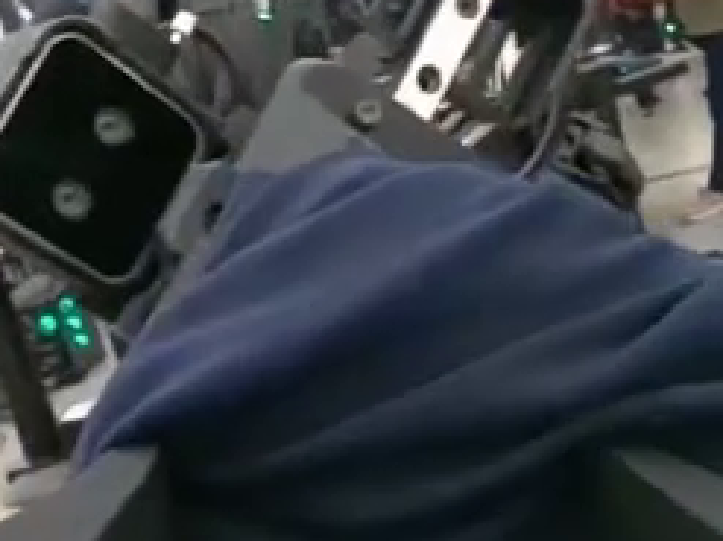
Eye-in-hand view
(1) What is the distance between the camera and the surface at (537,425)?
a. 0.353 meters
b. 0.055 meters
c. 0.103 meters
d. 0.190 meters
Solution: c.
(2) The surface at (65,416) — depth?
a. 1.066 meters
b. 1.524 meters
c. 3.115 meters
d. 2.179 meters
Solution: a.
(3) Is the separation between the surface at (721,469) and the camera under 0.04 meters?
a. No
b. Yes
Solution: a.
(4) depth from camera for the surface at (566,416)
a. 0.070 meters
b. 0.103 meters
c. 0.151 meters
d. 0.221 meters
Solution: b.
(5) Quick one: depth of the surface at (428,238)?
a. 0.239 meters
b. 0.114 meters
c. 0.503 meters
d. 0.054 meters
Solution: b.
(6) Tell me the distance between the surface at (566,416) and the surface at (671,407).
Solution: 0.011 meters
(7) From where the camera is, is the surface at (534,150) the more distant one compared to the surface at (671,407)?
a. No
b. Yes
Solution: b.
